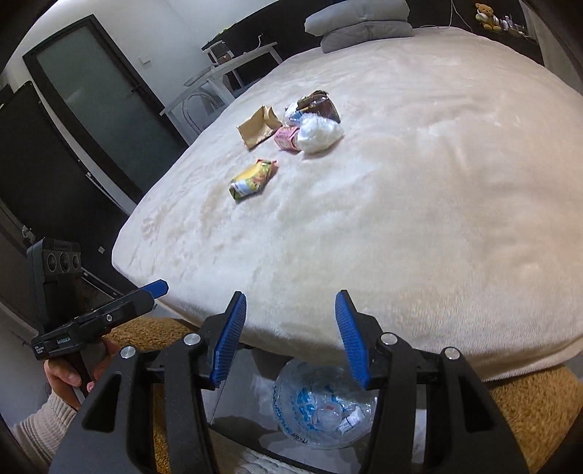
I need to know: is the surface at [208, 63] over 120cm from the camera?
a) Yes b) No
a

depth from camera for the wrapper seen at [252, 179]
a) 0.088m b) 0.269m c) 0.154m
b

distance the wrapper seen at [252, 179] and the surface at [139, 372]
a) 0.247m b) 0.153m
a

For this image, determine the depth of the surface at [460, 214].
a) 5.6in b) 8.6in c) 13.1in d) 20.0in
a

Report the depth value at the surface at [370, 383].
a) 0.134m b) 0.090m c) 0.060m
c

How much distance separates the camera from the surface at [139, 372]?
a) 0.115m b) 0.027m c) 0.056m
c

